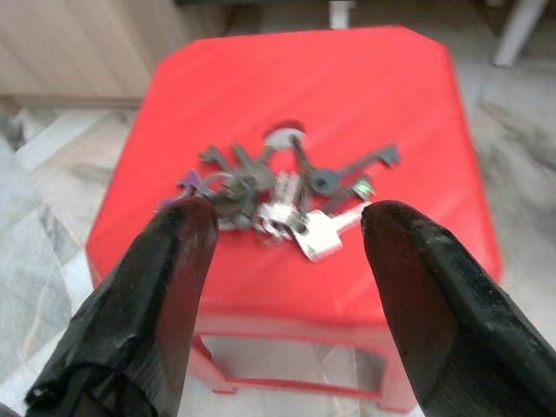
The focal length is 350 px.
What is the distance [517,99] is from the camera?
788 millimetres

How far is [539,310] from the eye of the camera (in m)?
0.552

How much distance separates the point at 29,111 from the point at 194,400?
37.13 inches

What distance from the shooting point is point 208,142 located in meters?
0.247

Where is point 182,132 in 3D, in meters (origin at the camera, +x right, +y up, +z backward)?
(-0.068, 0.053, -0.255)

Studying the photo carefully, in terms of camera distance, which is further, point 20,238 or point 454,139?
point 20,238

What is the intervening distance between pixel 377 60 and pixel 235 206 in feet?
0.549

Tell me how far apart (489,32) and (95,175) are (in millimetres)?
1054

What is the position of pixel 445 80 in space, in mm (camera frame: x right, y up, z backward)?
(122, 89, -249)

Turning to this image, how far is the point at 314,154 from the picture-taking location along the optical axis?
22.7cm

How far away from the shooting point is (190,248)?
7.6cm

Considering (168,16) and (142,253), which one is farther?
(168,16)

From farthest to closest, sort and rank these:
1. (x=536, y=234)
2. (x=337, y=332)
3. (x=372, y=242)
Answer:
1. (x=536, y=234)
2. (x=337, y=332)
3. (x=372, y=242)

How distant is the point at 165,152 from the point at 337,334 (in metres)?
0.166

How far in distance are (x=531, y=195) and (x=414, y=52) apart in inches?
21.84

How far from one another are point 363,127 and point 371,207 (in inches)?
5.78

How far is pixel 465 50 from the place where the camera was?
871mm

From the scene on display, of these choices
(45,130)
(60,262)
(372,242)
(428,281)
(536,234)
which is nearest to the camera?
(428,281)

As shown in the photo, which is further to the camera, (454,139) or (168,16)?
(168,16)

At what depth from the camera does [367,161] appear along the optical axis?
215 millimetres

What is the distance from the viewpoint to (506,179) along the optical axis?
0.687 metres

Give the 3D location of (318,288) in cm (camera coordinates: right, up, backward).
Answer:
(2.2, -4.4, -18.0)

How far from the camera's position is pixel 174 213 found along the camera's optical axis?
84 millimetres
